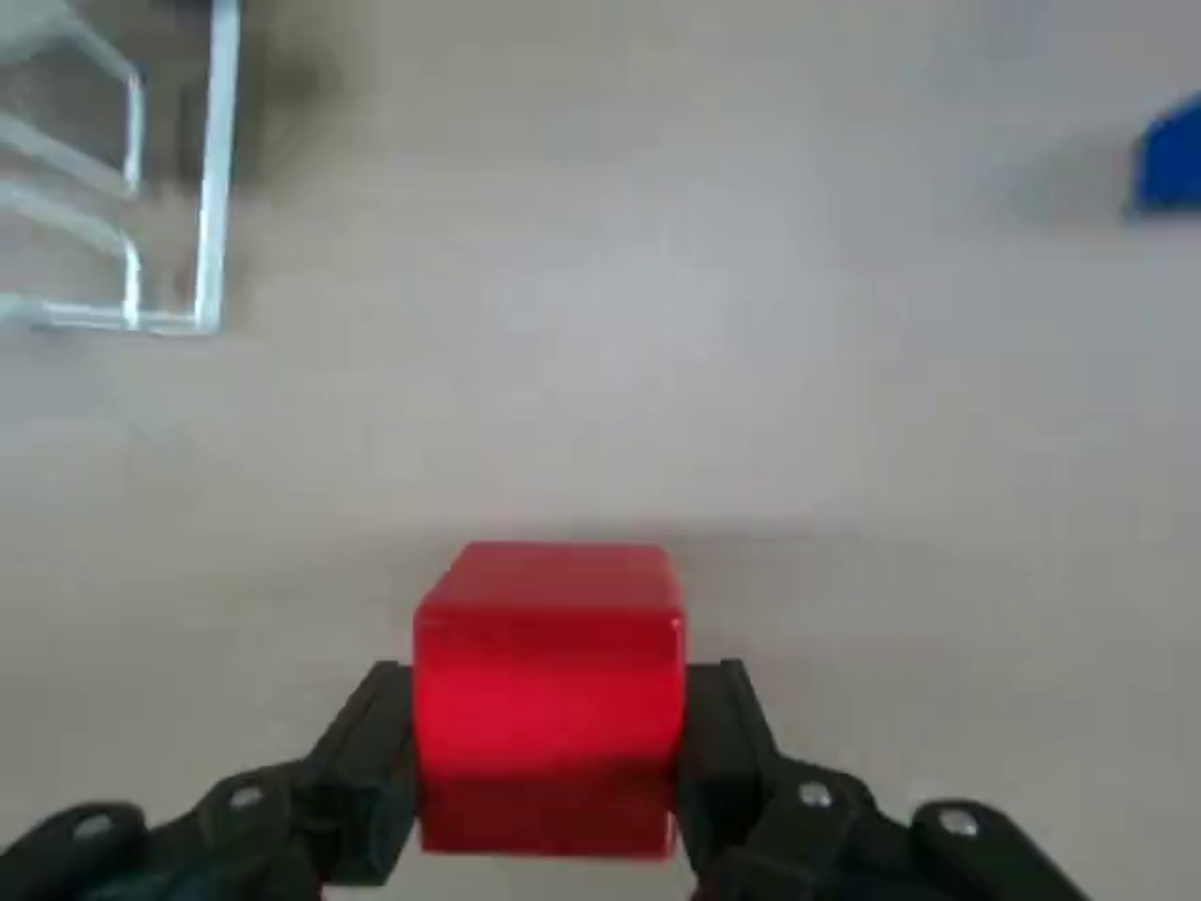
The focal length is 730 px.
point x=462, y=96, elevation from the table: 0.0 centimetres
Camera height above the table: 28.7 centimetres
